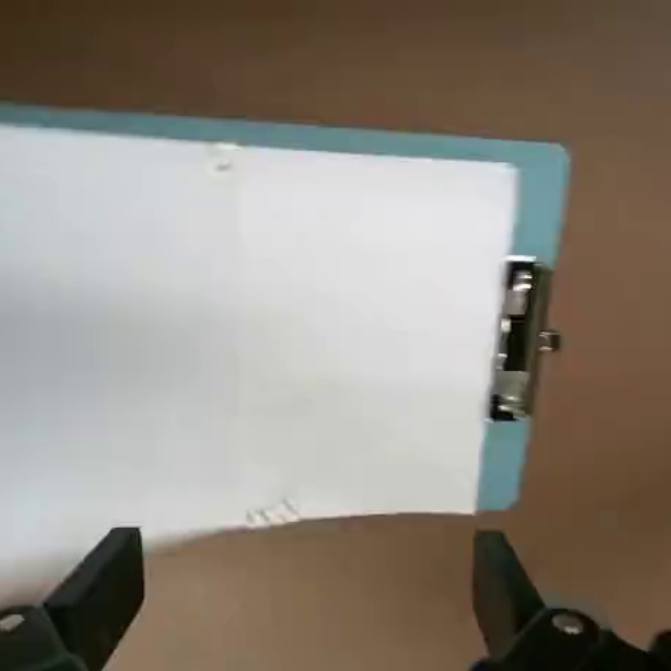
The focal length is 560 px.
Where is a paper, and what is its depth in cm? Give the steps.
Location: (196, 334)
Opposite edges: (170, 540), (196, 144)
Apparent span = √((196 − 170)² + (540 − 144)²) = 397 px
Physical span ≈ 22.9 cm
Depth = focal length × physical span / apparent span = 560 × 22.9 / 397 = 32.3 cm
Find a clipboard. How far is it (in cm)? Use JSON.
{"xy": [535, 203], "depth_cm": 30.7}
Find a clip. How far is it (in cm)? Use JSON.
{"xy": [516, 341], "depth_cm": 32.1}
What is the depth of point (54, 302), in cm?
29.8
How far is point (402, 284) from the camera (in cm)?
31.2
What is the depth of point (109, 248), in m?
0.29
